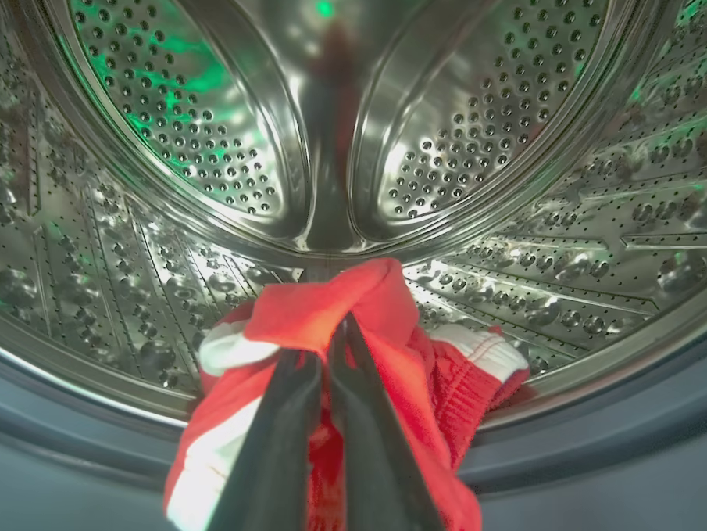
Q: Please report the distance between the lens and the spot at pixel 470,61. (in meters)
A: 0.346 meters
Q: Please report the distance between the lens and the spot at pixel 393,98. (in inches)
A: 14.6 inches
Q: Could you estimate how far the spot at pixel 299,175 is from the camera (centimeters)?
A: 39.5 centimeters
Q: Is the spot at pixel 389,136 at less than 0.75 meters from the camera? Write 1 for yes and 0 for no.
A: 1
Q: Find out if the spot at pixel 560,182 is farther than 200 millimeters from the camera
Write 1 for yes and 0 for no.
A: 1
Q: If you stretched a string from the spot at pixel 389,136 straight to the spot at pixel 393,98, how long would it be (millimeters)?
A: 35 millimeters
